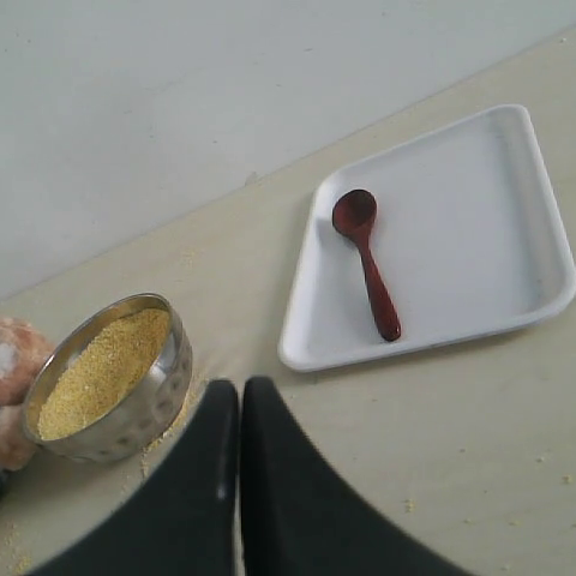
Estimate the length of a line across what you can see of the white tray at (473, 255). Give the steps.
Real span ≈ 19.5 cm
Edges: (294, 281), (556, 203)
Apparent span = √((556 - 294)² + (281 - 203)²) = 273 px
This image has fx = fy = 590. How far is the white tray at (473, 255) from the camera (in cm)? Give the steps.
Distance from the camera = focal length · real span / apparent span = 590 · 19.5 / 273 = 42.1 cm
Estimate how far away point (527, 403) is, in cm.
30.5
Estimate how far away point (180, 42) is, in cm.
61.8
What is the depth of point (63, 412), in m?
0.457
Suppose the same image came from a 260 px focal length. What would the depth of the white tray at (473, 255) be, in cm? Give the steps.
Distance from the camera = focal length · real span / apparent span = 260 · 19.5 / 273 = 18.6 cm
